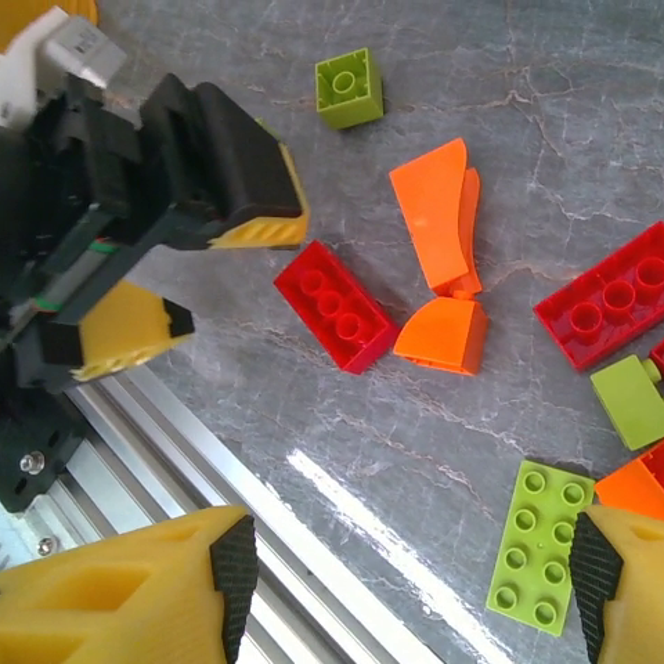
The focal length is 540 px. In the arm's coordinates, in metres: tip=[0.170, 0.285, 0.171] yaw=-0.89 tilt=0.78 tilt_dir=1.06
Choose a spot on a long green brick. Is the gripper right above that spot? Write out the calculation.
Long green brick: pixel (542, 547)
Where the gripper would land: (533, 493)
Error right in the picture ≈ 0.003 m
Error up in the picture ≈ -0.020 m
Picture right, in the arm's axes = (cos(yaw), sin(yaw)) = (cos(-0.89), sin(-0.89)) = (0.629, -0.777)
Picture up, in the arm's axes = (-sin(yaw), cos(yaw)) = (0.777, 0.629)
Move = error right × picture right + error up × picture up = 0.003 × (0.629, -0.777) + (-0.020) × (0.777, 0.629) = (-0.014, -0.015) m
Target = tip + move = (0.170, 0.285) + (-0.014, -0.015) = (0.156, 0.270) m
Length of the move = √((-0.014)² + (-0.015)²) = 0.021 m
Lined up (within 0.02 m)? 0.021 ≥ 0.02, so no
